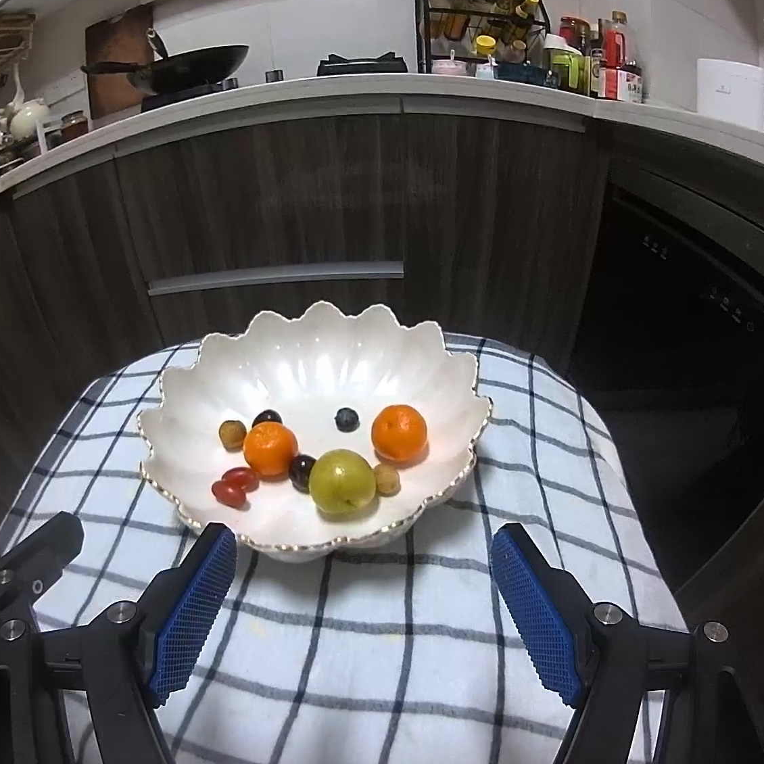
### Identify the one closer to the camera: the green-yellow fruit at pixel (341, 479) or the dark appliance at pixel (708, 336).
The green-yellow fruit.

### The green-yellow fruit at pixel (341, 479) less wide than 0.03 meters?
Nope.

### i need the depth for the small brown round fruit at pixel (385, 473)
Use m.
0.310 meters.

